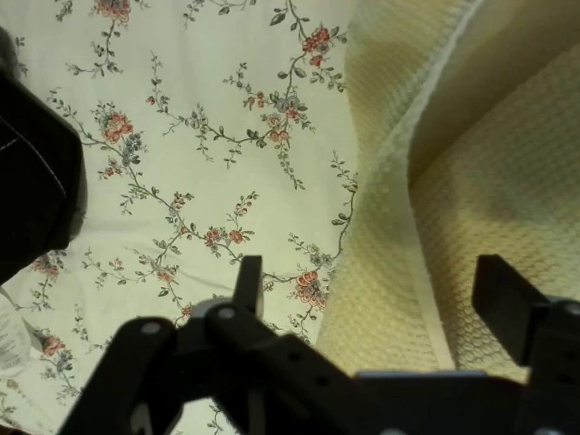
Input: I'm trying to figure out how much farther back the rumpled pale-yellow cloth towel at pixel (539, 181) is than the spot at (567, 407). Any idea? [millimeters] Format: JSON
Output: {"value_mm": 123}
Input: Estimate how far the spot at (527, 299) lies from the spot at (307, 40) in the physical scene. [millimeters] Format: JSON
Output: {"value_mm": 302}
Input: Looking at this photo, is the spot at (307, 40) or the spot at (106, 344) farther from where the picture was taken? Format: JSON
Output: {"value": "spot at (106, 344)"}
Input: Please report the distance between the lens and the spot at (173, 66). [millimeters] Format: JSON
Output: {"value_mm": 412}
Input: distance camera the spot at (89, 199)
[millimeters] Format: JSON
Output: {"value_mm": 493}
